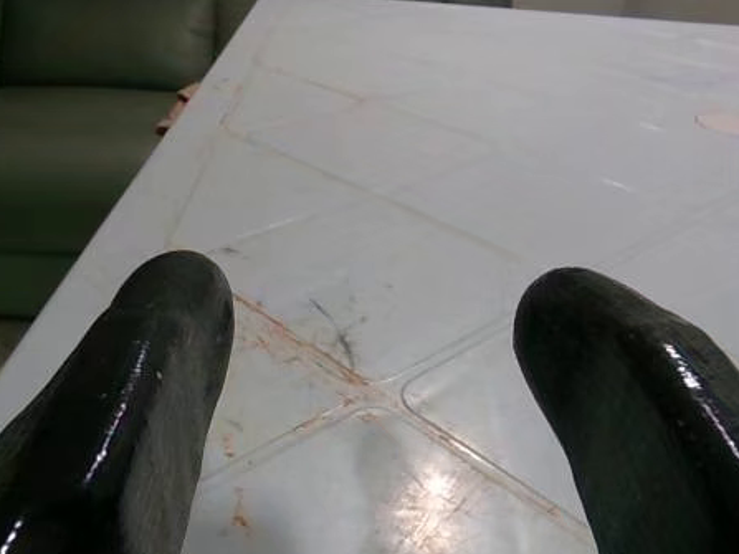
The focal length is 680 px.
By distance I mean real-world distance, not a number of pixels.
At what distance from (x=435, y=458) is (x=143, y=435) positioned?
0.157m

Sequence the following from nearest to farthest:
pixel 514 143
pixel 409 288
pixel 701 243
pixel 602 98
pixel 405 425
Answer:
pixel 405 425 → pixel 409 288 → pixel 701 243 → pixel 514 143 → pixel 602 98

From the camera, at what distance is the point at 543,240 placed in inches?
12.86

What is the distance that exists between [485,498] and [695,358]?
0.448ft

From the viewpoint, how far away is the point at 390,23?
0.752m

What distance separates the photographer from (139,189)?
1.129ft

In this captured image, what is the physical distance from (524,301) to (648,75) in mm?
580

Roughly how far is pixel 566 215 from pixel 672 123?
0.642 ft

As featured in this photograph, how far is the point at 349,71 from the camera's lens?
1.787ft

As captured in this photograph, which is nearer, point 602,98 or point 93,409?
point 93,409

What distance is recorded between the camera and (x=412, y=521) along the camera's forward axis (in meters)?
0.190

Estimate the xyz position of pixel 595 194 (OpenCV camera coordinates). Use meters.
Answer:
(0.125, -0.046, 0.376)

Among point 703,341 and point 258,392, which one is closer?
point 703,341

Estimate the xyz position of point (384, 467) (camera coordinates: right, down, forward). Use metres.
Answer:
(0.004, 0.057, 0.205)

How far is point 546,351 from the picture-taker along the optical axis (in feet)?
0.323

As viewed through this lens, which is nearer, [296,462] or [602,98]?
[296,462]

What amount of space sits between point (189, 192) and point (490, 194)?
0.161 m

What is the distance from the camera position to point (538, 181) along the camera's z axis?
0.386m

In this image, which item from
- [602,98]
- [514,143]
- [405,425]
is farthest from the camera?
[602,98]

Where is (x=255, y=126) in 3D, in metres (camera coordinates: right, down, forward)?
(-0.075, -0.098, 0.428)

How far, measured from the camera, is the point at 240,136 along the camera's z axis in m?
0.413

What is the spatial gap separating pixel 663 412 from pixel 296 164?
329 mm

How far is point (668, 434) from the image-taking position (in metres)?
0.070
